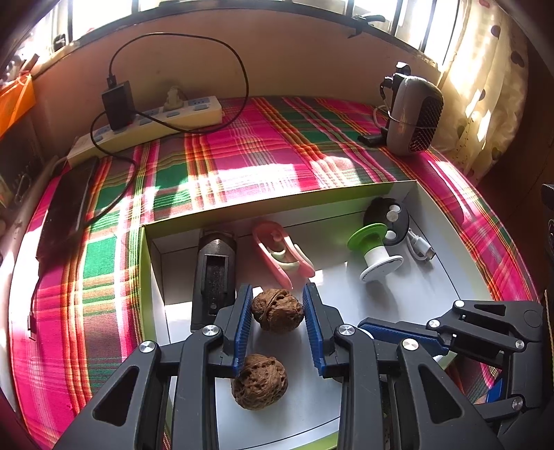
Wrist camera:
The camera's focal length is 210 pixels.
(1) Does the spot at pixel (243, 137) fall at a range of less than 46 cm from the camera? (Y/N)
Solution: Y
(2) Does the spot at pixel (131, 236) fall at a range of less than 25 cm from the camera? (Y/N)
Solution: Y
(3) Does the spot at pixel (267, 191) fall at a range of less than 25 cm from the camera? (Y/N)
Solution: Y
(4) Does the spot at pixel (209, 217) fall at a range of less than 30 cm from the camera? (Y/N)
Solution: Y
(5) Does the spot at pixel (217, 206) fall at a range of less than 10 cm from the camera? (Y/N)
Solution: N
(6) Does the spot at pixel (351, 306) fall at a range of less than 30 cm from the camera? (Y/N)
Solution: Y
